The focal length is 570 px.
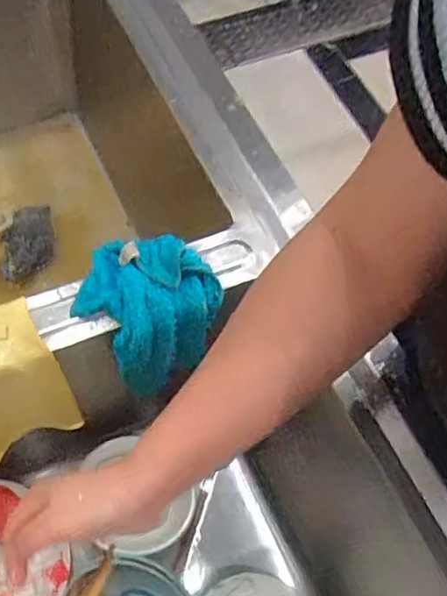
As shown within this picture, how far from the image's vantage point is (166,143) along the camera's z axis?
99.7cm

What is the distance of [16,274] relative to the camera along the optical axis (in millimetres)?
835

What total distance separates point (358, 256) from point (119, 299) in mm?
220

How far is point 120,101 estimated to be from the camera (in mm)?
904

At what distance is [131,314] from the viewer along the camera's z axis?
0.509m

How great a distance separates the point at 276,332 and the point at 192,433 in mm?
86

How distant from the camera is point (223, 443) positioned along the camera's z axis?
0.379m

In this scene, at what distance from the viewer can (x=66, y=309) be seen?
513mm

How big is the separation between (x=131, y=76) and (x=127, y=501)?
688mm

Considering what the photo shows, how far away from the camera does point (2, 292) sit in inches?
32.46

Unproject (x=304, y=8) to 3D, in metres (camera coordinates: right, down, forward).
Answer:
(0.229, -0.878, 2.100)

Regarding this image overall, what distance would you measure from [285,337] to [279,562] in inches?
16.98

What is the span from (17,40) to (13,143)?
164mm

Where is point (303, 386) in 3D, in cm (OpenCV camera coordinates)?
(5.2, 6.2, 38.8)

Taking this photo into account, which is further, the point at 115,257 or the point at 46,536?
the point at 115,257

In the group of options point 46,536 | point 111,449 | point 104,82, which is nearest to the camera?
point 46,536

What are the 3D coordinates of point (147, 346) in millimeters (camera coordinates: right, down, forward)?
(-72, 48, 531)

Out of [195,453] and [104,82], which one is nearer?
[195,453]

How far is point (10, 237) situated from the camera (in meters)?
0.865

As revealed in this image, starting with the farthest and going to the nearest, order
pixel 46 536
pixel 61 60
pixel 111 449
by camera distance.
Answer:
1. pixel 61 60
2. pixel 111 449
3. pixel 46 536

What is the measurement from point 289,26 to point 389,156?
1869 millimetres

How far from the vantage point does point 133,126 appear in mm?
947

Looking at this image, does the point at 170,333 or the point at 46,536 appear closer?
the point at 46,536
